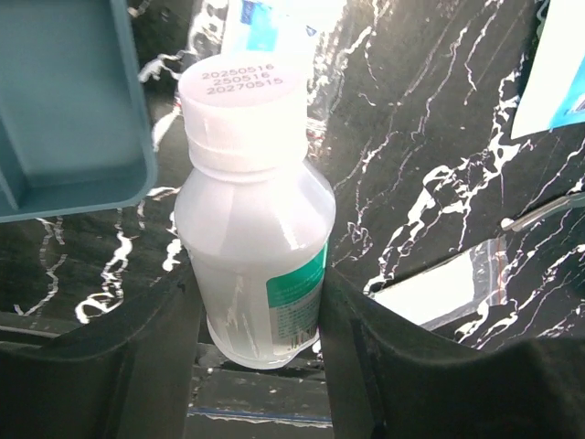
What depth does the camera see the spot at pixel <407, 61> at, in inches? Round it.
9 in.

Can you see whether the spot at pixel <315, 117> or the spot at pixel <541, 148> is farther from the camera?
The spot at pixel <541, 148>.

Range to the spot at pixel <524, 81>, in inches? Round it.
11 in.

